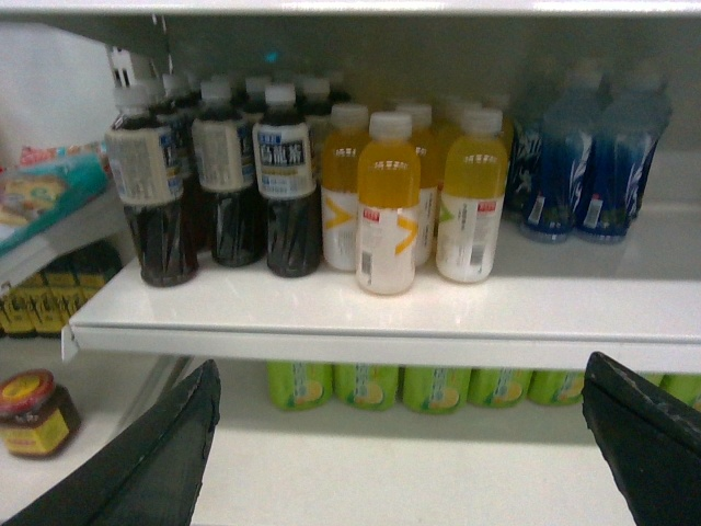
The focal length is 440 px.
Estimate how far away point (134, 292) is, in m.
0.483
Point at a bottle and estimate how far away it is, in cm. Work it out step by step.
Pixel: (388, 163)
Opposite edges: (385, 294), (391, 112)
Size in the image = √((391 - 385)² + (294 - 112)²) = 182 px
True size ≈ 18.2 cm
Depth = focal length · true size / size in the image = 440 · 18.2 / 182 = 44.0 cm
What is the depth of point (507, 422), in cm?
64.4
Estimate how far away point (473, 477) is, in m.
0.569
